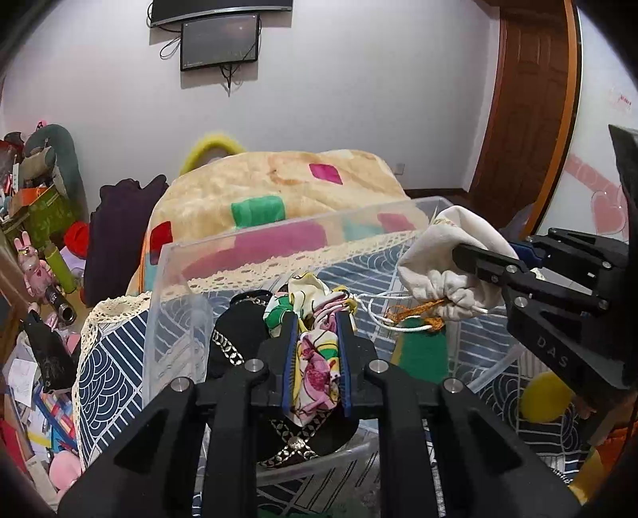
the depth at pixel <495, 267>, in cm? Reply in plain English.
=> In camera coordinates, pixel <495, 267> has a depth of 11.4 cm.
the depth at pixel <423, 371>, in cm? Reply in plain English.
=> In camera coordinates, pixel <423, 371> has a depth of 12.8 cm.
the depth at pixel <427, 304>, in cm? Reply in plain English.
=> In camera coordinates, pixel <427, 304> has a depth of 16.0 cm.
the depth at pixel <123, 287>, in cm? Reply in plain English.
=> In camera coordinates, pixel <123, 287> has a depth of 41.1 cm.
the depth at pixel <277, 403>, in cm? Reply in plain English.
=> In camera coordinates, pixel <277, 403> has a depth of 6.3 cm.
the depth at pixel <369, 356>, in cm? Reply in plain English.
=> In camera coordinates, pixel <369, 356> has a depth of 8.5 cm.
